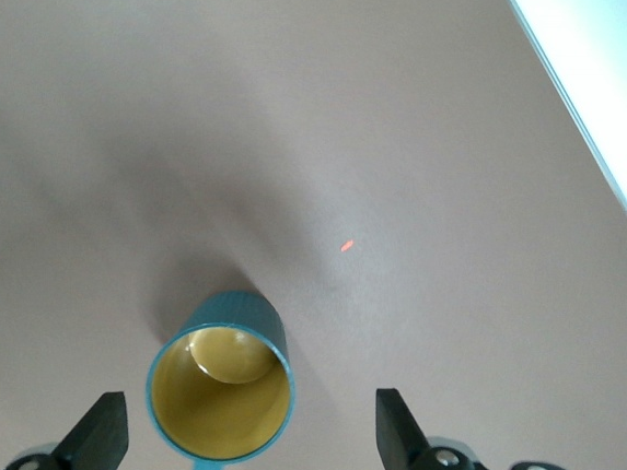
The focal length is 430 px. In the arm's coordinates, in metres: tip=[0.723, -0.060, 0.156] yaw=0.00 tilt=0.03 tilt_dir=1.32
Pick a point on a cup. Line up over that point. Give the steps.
Cup: pixel (219, 386)
Going straight down, the gripper lands at: (258, 338)
Error right in the image: about -0.033 m
Error up in the image: about -0.061 m
Image right, in the arm's axes = (cos(yaw), sin(yaw)) = (cos(0.00), sin(0.00)) = (1.000, 0.000)
Image up, in the arm's axes = (-sin(yaw), cos(yaw)) = (0.000, 1.000)
Move = error right * image right + error up * image up = -0.033 * (1.000, 0.000) + (-0.061) * (0.000, 1.000) = (-0.033, -0.061) m
Goal = tip + move = (0.723, -0.060) + (-0.033, -0.061) = (0.690, -0.121) m
Length of the move = sqrt((-0.033)^2 + (-0.061)^2) = 0.069 m
Lined up already (within 0.02 m)? 0.069 >= 0.02, so no
